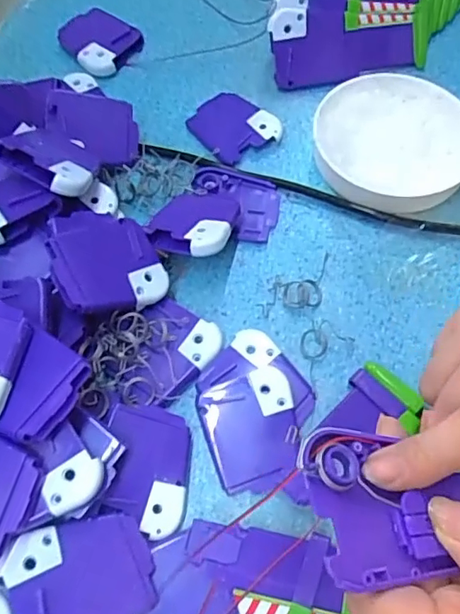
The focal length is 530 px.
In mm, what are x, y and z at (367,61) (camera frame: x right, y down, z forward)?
(104, -186, 401)

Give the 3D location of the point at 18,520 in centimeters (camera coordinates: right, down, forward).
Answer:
(-9.0, 9.1, 22.6)

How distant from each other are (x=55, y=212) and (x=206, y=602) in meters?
0.221

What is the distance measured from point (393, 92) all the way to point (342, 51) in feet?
0.181

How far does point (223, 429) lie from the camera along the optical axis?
11.34 inches

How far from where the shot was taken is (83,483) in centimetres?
24.4

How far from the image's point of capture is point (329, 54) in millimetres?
391

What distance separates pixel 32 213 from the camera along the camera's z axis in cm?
30.0

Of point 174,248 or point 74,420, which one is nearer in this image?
point 74,420

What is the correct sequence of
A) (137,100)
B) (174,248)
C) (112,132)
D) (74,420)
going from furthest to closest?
(137,100) → (112,132) → (174,248) → (74,420)

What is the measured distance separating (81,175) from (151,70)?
15.2 centimetres

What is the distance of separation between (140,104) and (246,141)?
9.1 centimetres

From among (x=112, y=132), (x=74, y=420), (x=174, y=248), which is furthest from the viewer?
(x=112, y=132)

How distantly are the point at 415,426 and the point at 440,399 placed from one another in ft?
0.170

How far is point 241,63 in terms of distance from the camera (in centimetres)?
41.4

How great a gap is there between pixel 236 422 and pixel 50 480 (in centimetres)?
9.9

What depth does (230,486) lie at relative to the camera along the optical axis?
0.920 feet

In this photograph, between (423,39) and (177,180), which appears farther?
(423,39)

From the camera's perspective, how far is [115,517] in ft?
0.840

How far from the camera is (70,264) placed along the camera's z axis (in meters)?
0.284

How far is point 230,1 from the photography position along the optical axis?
0.448 metres

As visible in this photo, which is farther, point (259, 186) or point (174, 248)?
point (259, 186)

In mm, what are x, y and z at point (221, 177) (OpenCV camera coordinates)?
(-6, -89, 365)
